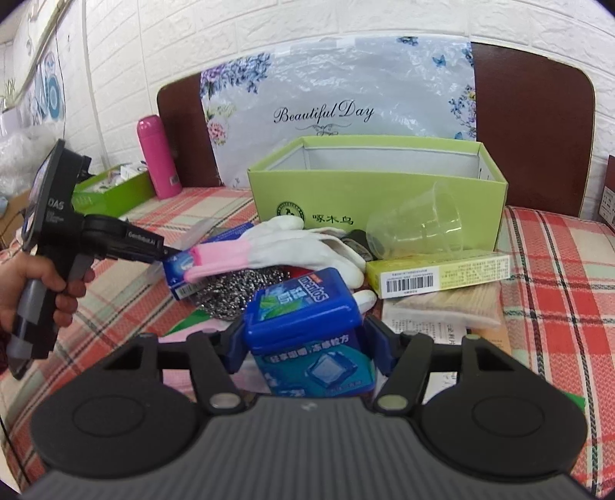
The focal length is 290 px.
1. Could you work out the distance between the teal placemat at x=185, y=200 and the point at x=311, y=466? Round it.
I can't spot any teal placemat.
2. What is the distance between the camera and the point at x=158, y=282? Round it.
31 centimetres
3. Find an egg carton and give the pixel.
I can't answer that: there isn't an egg carton in the photo.
4. Locate a white-and-pink glove and estimate the distance from the camera (cm).
x=292, y=246, 23 centimetres
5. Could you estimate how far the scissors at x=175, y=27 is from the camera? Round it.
I don't see any scissors in this image.
6. Give the pixel coordinates of a steel scourer.
x=238, y=289
7. Does the gap between the lens and the yellow-green carton at x=442, y=271 exceed 10 centimetres? (Y/N)
Y
8. What's the z-distance of the point at x=335, y=129 from the camera? Round it.
43 centimetres
